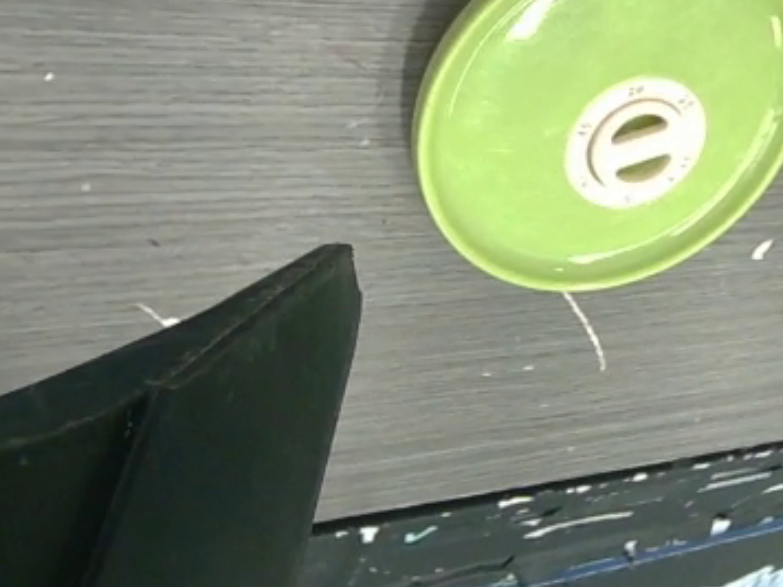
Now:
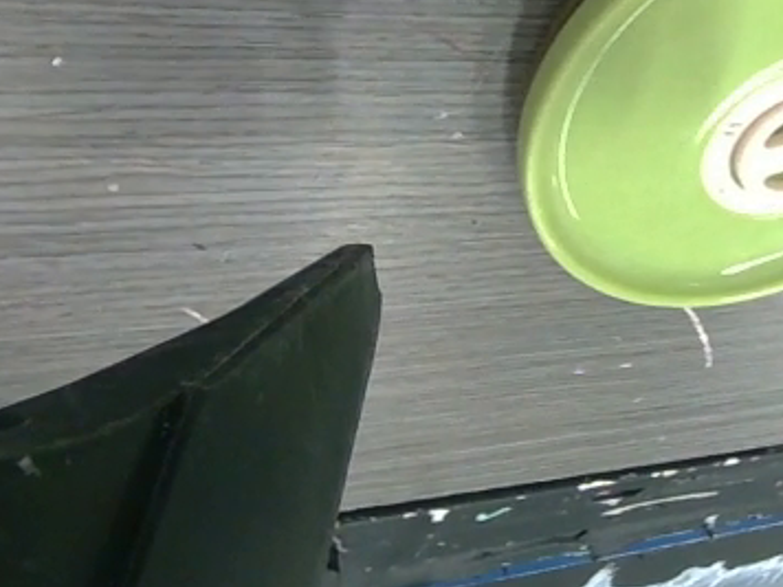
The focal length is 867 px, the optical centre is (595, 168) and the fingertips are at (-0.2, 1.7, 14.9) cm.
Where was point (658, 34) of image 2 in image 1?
[515, 50]
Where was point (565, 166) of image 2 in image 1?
[451, 159]
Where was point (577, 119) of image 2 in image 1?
[457, 119]
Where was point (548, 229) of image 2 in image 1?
[445, 220]
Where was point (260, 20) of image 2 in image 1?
[208, 44]
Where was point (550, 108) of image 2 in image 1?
[434, 108]
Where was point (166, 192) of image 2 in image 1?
[128, 192]
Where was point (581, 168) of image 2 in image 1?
[465, 162]
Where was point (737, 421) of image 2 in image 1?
[639, 430]
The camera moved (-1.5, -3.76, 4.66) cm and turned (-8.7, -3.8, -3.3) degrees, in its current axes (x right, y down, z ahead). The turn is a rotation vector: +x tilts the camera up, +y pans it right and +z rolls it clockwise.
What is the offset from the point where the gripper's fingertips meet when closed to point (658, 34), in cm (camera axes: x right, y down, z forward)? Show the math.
Match in image 1: (515, 50)
Lens distortion: small
Corrected for the turn = (515, 50) rotated by (8.7, 3.8, 3.3) degrees = (582, -90)
Disparity in y = -90 - 34 = -124 px
Pixels from centre = -90 - 168 = -258 px
Depth = (focal length * move down - pixels from centre * move ahead) / disparity = (867 * (-3.76) - (-258) * 4.66) / (-124) = (-3259.92 - (-1202.28)) / (-124) = -2057.64 / (-124) = 16.6 cm
Right of the camera = (x - centre x) * depth / focal length = (658 - 595) * 16.6 / 867 = 1.2 cm
Down from the camera = (y - centre y) * depth / focal length = (34 - 168) * 16.6 / 867 = -2.6 cm
Offset = (right, down, depth) - fingertips = (1.2, -2.6, 16.6) - (-0.2, 1.7, 14.9) = (1.4, -4.3, 1.7) cm
Between the fingers? no
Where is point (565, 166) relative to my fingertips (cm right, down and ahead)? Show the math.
Match in image 1: (451, 159)
Lens distortion: small
Corrected for the turn = (451, 159) rotated by (8.7, 3.8, 3.3) degrees = (513, 20)
Disparity in y = 20 - 166 = -146 px
Pixels from centre = 20 - 168 = -148 px
Depth = (focal length * move down - pixels from centre * move ahead) / disparity = (867 * (-3.76) - (-148) * 4.66) / (-146) = (-3259.92 - (-689.68)) / (-146) = -2570.24 / (-146) = 17.6 cm
Right of the camera = (x - centre x) * depth / focal length = (565 - 595) * 17.6 / 867 = -0.6 cm
Down from the camera = (y - centre y) * depth / focal length = (166 - 168) * 17.6 / 867 = 0.0 cm
Offset = (right, down, depth) - fingertips = (-0.6, 0.0, 17.6) - (-0.2, 1.7, 14.9) = (-0.4, -1.7, 2.7) cm
Between the fingers? no
